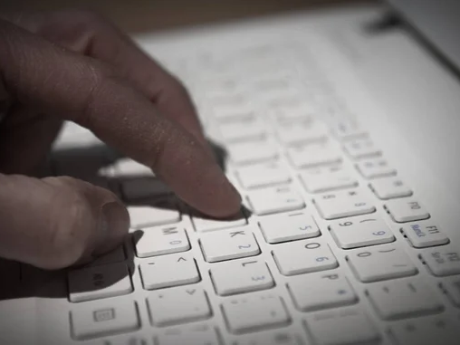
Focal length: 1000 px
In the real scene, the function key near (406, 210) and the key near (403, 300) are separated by 3 cm, point to point.
